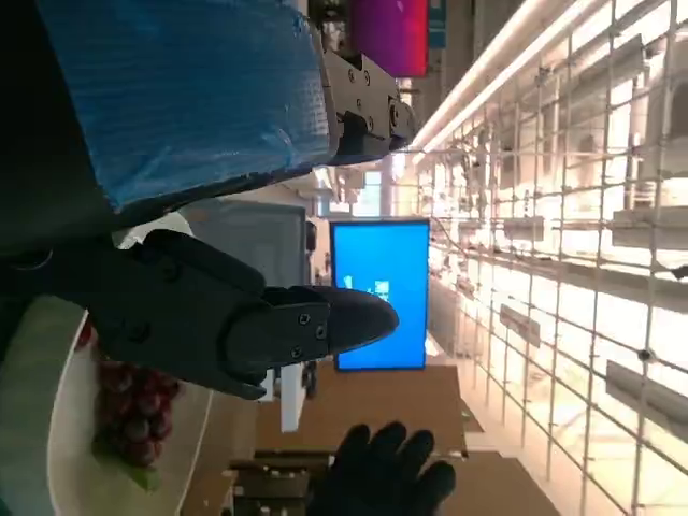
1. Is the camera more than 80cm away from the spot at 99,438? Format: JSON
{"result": false}
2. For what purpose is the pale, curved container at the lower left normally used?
It is normally used for holding food or other items.
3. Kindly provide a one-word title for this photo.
Robotics
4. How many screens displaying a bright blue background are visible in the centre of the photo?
There is one screen displaying a bright blue background.
